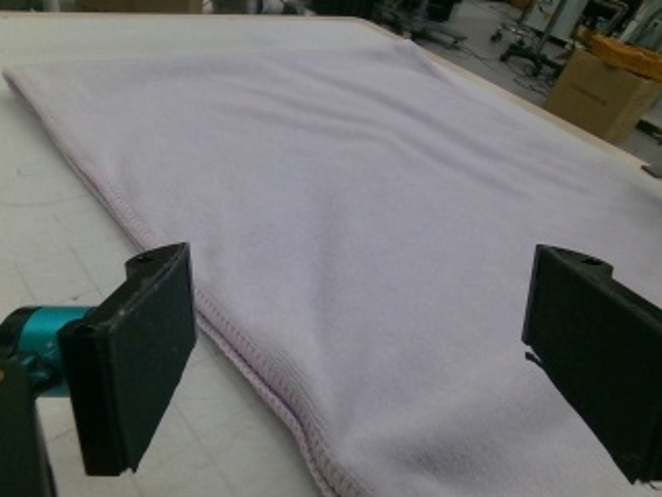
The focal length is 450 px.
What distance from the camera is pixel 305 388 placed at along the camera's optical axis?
15.8 centimetres

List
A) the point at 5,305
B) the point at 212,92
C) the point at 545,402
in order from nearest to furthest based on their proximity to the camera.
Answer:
the point at 5,305 → the point at 545,402 → the point at 212,92

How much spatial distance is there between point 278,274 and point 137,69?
0.21 meters

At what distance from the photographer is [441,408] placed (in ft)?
0.55

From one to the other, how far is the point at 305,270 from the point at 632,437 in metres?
0.15

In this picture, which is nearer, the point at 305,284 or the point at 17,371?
the point at 17,371

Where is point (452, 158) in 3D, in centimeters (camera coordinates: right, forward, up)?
(8.9, 33.3, 6.6)

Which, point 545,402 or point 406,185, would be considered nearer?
point 545,402

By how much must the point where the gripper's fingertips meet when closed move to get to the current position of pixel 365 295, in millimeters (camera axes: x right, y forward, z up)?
(9, 87, -13)

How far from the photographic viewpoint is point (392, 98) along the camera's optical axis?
1.299 ft

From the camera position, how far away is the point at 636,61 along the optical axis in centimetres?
231.6

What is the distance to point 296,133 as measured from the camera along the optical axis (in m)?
0.30

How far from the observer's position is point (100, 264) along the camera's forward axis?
0.17m

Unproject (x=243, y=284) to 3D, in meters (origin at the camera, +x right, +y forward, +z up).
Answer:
(-0.037, 0.186, -0.015)

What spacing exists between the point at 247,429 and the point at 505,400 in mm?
101

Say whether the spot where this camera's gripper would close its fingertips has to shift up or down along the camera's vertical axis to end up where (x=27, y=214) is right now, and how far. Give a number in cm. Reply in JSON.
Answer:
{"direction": "up", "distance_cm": 2.2}

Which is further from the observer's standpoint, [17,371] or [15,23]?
[15,23]

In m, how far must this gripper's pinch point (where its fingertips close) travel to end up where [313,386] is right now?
0.06

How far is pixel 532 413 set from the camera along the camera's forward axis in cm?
17.6

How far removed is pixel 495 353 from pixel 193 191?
161 mm

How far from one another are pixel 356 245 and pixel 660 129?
331.5cm

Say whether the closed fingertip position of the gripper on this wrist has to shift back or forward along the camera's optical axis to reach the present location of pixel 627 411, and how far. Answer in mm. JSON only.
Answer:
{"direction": "back", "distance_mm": 43}

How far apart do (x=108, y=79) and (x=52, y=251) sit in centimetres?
16.7

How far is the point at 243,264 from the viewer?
0.20 metres

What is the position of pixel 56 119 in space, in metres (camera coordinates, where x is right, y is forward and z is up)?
(-0.151, 0.242, 0.071)

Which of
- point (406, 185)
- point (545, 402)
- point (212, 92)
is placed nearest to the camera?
point (545, 402)

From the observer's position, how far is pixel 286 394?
0.15 m
